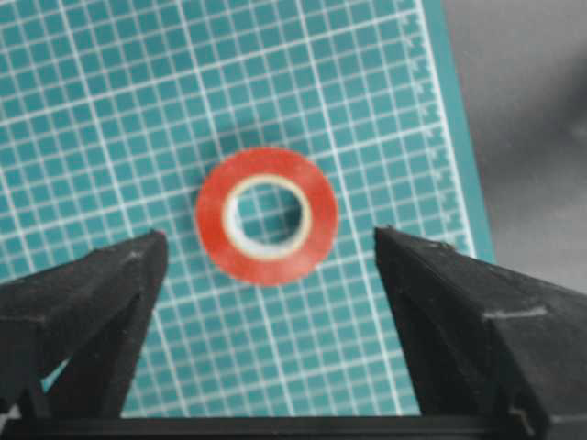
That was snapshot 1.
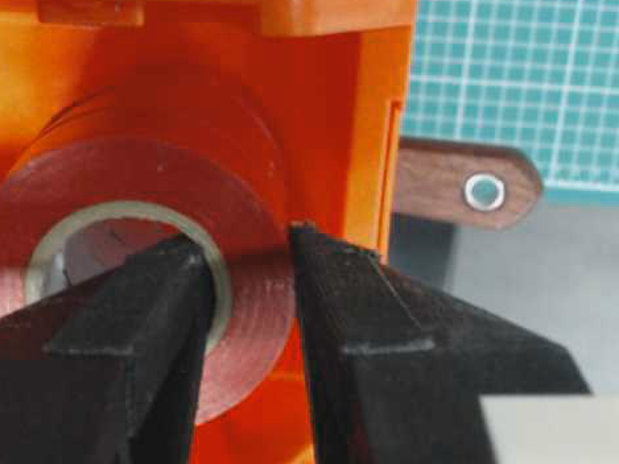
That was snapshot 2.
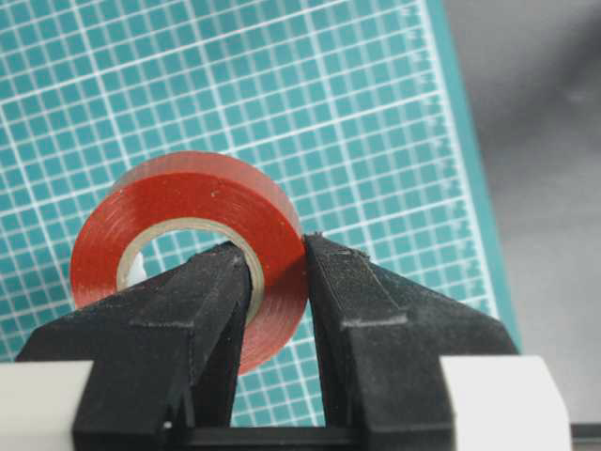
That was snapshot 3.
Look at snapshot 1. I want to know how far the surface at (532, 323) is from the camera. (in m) 0.086 metres
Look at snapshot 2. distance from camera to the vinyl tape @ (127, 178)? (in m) 0.152 metres
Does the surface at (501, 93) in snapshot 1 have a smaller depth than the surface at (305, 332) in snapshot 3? Yes
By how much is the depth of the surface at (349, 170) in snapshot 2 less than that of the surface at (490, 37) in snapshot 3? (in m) 0.083 metres
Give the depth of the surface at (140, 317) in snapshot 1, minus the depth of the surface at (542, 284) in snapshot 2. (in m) -0.335 metres
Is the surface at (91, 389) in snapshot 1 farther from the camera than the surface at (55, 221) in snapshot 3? No
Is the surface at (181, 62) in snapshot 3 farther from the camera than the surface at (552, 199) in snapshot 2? No
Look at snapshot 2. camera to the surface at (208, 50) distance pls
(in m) 0.209 metres
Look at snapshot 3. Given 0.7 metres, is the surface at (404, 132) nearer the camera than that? Yes
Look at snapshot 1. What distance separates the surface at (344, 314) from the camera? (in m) 0.278 metres
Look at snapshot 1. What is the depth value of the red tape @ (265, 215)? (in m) 0.271 metres
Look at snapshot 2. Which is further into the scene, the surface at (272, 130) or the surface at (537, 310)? The surface at (537, 310)
